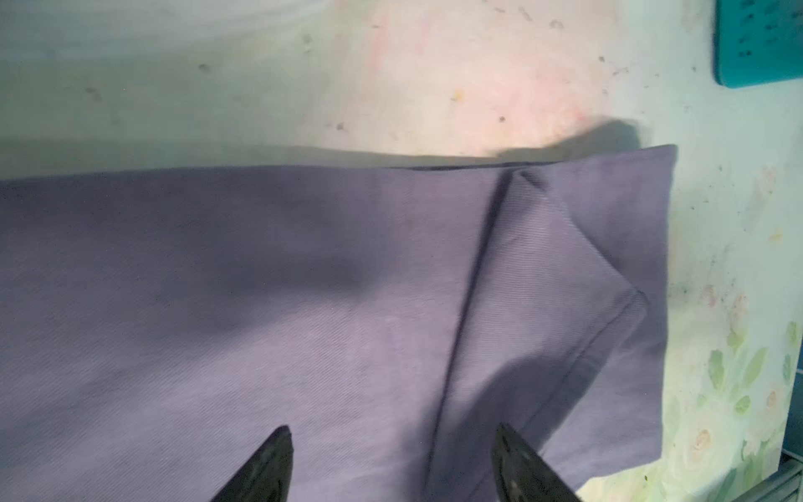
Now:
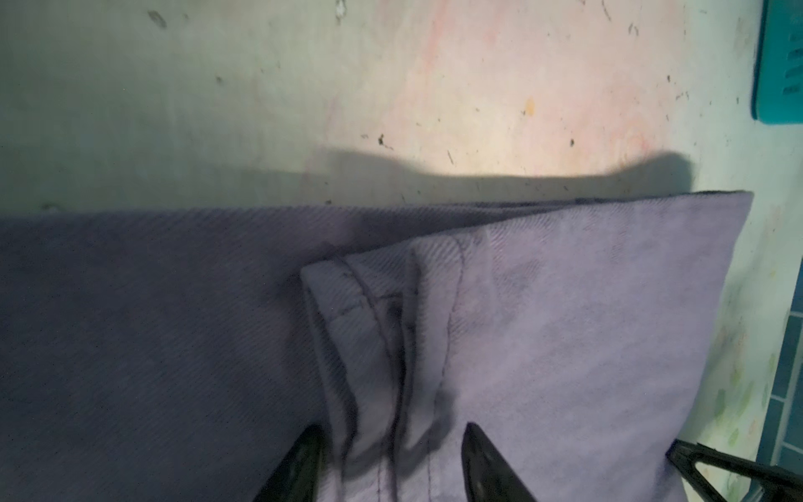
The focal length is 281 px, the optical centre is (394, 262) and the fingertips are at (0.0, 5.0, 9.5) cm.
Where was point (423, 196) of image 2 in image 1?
[371, 163]
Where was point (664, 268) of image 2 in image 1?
[592, 217]
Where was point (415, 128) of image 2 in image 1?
[365, 117]
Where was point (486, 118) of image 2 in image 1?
[421, 106]
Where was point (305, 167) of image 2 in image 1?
[289, 147]
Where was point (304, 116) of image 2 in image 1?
[286, 115]
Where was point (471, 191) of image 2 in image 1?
[412, 159]
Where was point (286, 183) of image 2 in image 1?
[277, 157]
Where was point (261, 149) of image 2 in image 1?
[260, 137]
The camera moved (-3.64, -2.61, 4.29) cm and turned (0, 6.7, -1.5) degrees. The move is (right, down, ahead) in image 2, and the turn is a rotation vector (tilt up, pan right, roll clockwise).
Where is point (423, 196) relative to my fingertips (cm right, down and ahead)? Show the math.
Match in image 1: (371, 163)
Lens distortion: small
With the camera's turn undone = (371, 163) rotated by (0, -6.7, 1.5) degrees = (340, 160)
Parallax in x = 340 - 423 = -83 px
Pixels from centre = 340 - 394 = -54 px
Depth = (focal length · move right - pixels from centre · move ahead) / parallax = (281 · (-3.64) - (-54) · 4.29) / (-83) = (-1022.84 - (-231.66)) / (-83) = -791.18 / (-83) = 9.5 cm
Right of the camera = (x - centre x) · depth / focal length = (423 - 394) · 9.5 / 281 = 1.0 cm
Down from the camera = (y - centre y) · depth / focal length = (196 - 262) · 9.5 / 281 = -2.2 cm
Offset = (right, down, depth) - fingertips = (1.0, -2.2, 9.5) - (0.0, 5.0, 9.5) = (1.0, -7.2, 0.0) cm
Would the fingertips close on that exact spot? no
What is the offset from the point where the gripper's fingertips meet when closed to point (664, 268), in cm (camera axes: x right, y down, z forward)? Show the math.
Match in image 1: (592, 217)
Lens distortion: small
With the camera's turn undone = (592, 217) rotated by (0, -6.7, 1.5) degrees = (547, 225)
Parallax in x = 547 - 664 = -117 px
Pixels from centre = 547 - 394 = 153 px
Depth = (focal length · move right - pixels from centre · move ahead) / parallax = (281 · (-3.64) - 153 · 4.29) / (-117) = (-1022.84 - 656.37) / (-117) = -1679.21 / (-117) = 14.4 cm
Right of the camera = (x - centre x) · depth / focal length = (664 - 394) · 14.4 / 281 = 13.8 cm
Down from the camera = (y - centre y) · depth / focal length = (268 - 262) · 14.4 / 281 = 0.3 cm
Offset = (right, down, depth) - fingertips = (13.8, 0.3, 14.4) - (0.0, 5.0, 9.5) = (13.8, -4.7, 4.9) cm
Would the fingertips close on that exact spot? no
